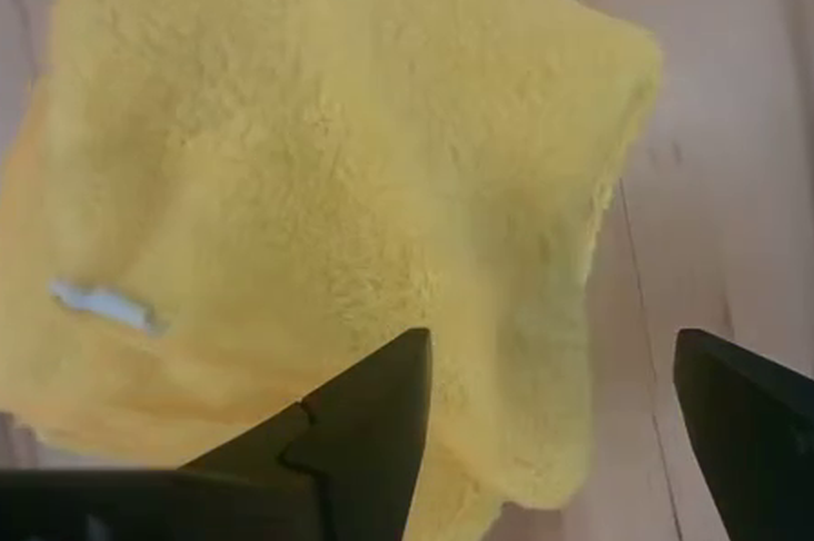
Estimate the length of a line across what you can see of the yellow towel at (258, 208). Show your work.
Real size ≈ 15.3 cm
Opposite edges: (14, 145), (582, 293)
Size in pixels = √((582 − 14)² + (293 − 145)²) = 587 px
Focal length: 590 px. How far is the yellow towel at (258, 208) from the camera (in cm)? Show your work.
Distance from the camera = focal length × real size ÷ size in pixels = 590 × 15.3 ÷ 587 = 15.4 cm
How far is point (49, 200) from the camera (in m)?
0.144
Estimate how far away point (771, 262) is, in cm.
14.9
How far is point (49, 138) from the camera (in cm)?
14.3
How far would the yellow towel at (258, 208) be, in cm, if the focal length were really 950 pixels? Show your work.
Distance from the camera = focal length × real size ÷ size in pixels = 950 × 15.3 ÷ 587 = 24.8 cm
